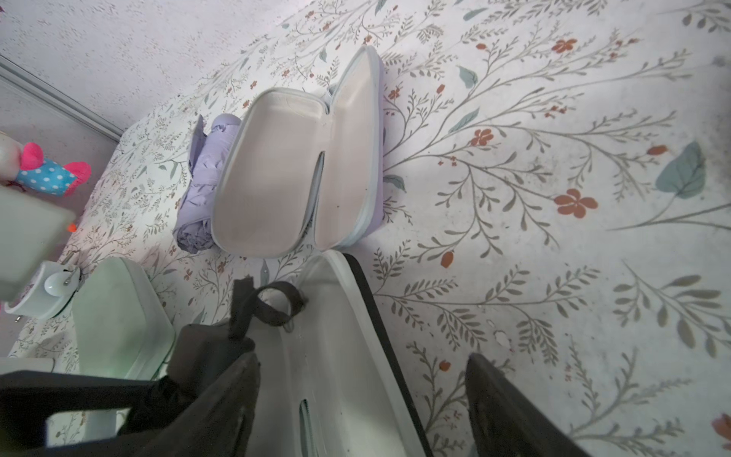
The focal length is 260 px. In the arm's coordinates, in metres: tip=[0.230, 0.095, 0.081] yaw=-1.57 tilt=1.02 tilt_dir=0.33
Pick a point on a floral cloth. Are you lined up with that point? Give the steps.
Floral cloth: pixel (546, 253)
Where the gripper would land if lowered straight down: (421, 368)
Offset right in the picture ~ 0.080 m
Offset up in the picture ~ 0.057 m
Picture right, in the arm's axes = (cos(yaw), sin(yaw)) = (cos(-1.57), sin(-1.57)) = (0.001, -1.000)
Picture up, in the arm's axes = (-sin(yaw), cos(yaw)) = (1.000, 0.001)
Move = offset right * picture right + offset up * picture up = 0.080 * (0.001, -1.000) + 0.057 * (1.000, 0.001) = (0.057, -0.080) m
New position = tip + move = (0.230, 0.095) + (0.057, -0.080) = (0.287, 0.015) m
Length of the move = sqrt(0.057**2 + (-0.080)**2) = 0.098 m
Lined up (within 0.02 m)? 0.098 >= 0.02, so no
